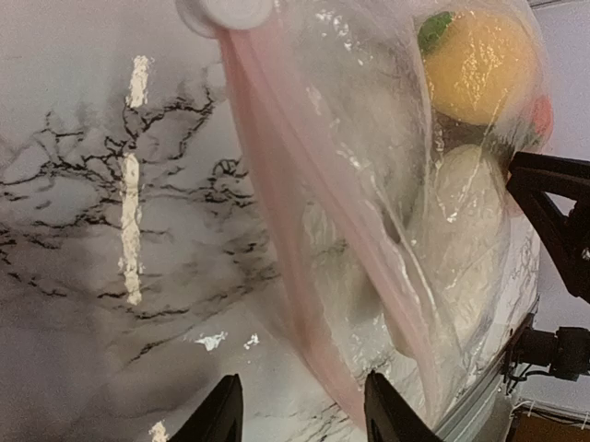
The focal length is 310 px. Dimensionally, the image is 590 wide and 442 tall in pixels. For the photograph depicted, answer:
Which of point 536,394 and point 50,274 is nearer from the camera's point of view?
point 50,274

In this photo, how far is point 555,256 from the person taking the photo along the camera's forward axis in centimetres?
13.2

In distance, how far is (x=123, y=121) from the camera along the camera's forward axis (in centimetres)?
7.9

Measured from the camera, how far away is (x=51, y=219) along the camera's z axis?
6.7 cm

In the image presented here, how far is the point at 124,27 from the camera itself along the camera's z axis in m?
0.075

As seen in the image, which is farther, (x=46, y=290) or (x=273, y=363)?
(x=273, y=363)

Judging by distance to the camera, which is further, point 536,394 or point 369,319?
point 536,394

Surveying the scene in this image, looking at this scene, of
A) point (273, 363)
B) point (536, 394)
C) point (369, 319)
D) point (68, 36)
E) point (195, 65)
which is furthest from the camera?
point (536, 394)

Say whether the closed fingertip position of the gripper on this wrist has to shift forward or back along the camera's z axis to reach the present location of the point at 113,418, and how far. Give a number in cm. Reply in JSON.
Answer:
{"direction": "back", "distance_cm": 1.7}

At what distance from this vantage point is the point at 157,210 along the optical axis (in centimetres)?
8.8

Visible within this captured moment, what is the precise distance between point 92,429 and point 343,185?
0.139 metres

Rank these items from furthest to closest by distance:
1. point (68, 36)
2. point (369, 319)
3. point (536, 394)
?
point (536, 394)
point (369, 319)
point (68, 36)

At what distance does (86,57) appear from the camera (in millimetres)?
69

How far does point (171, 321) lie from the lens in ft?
0.298

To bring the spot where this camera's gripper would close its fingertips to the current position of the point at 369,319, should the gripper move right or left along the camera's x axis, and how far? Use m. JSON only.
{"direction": "right", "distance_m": 0.034}

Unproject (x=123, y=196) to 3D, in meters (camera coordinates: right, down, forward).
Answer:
(-0.052, -0.009, 0.081)

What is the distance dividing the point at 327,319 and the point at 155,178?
92 millimetres

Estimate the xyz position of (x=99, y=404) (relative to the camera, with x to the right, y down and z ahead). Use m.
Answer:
(-0.064, 0.056, 0.073)

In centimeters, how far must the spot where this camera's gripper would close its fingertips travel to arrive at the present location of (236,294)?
4.0

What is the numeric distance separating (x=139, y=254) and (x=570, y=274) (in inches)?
7.94

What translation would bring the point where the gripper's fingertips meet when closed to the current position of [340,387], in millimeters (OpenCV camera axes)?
(19, 26, 47)

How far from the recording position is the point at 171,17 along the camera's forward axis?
85mm

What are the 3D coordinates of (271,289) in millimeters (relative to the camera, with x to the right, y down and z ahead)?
(-11, 23, 115)

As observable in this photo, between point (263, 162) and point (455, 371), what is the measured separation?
9.91 inches

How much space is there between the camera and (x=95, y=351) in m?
0.075

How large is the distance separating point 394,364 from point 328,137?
13.4 centimetres

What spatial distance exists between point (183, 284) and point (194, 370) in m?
0.031
